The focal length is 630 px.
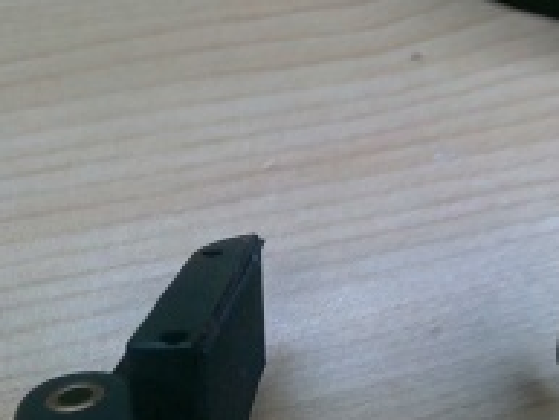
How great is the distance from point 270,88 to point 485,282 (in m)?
0.067

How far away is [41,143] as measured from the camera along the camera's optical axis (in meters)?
0.146

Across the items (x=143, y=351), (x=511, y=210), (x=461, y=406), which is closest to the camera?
(x=143, y=351)

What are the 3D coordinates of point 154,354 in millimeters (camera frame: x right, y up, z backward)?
(-13, -16, -69)

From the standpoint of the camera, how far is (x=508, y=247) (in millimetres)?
121

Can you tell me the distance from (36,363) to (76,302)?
0.013 m

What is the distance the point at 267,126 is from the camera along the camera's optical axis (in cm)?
14.3

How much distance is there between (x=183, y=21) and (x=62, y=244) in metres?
0.067

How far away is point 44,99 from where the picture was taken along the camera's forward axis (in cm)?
15.3

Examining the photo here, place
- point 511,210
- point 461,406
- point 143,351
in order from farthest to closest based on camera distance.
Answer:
point 511,210 → point 461,406 → point 143,351

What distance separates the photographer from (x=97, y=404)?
0.065 metres

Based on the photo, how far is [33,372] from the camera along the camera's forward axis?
0.116 m

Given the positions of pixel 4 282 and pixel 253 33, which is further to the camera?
pixel 253 33

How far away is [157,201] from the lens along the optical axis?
5.30 inches

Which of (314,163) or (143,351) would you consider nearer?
(143,351)

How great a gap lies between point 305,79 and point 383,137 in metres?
0.025

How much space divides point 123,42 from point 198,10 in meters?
0.021

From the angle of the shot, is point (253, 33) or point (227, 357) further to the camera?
point (253, 33)

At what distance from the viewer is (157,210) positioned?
0.133m

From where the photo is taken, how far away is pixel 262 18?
0.163m

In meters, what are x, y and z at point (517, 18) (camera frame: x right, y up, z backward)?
(0.060, 0.049, -0.156)

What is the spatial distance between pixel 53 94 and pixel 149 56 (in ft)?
0.077

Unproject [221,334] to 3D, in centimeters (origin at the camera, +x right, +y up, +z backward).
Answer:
(-0.7, -1.5, -7.4)
